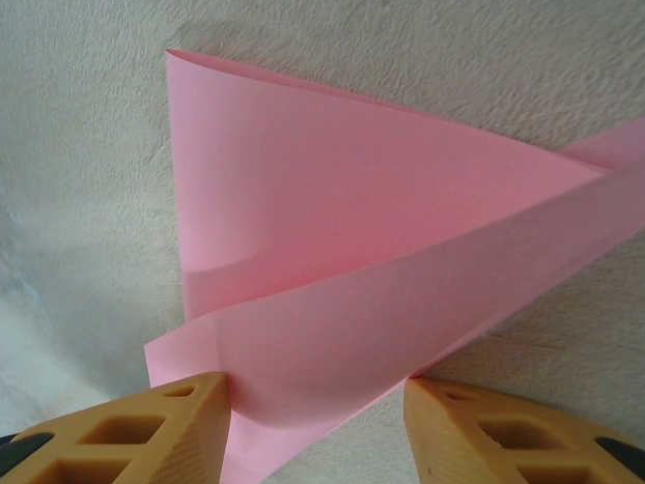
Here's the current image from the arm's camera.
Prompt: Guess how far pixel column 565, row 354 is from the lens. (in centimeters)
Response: 6.8 cm

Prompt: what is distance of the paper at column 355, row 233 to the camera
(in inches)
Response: 2.9 in

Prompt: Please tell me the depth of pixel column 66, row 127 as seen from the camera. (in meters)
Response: 0.110 m

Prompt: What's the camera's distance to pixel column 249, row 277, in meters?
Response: 0.094 m

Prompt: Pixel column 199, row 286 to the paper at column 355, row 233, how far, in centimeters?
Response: 5.2 cm

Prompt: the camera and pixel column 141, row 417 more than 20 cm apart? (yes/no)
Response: no

